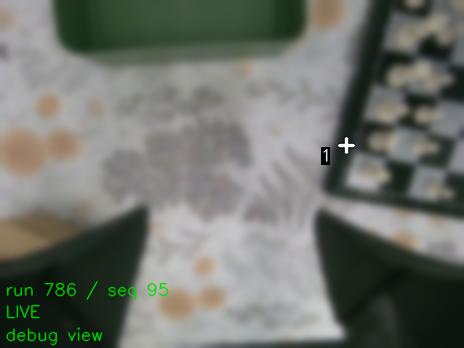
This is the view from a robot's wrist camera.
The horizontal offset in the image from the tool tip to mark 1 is eleven centimetres to the right.
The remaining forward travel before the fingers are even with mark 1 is eleven centimetres.
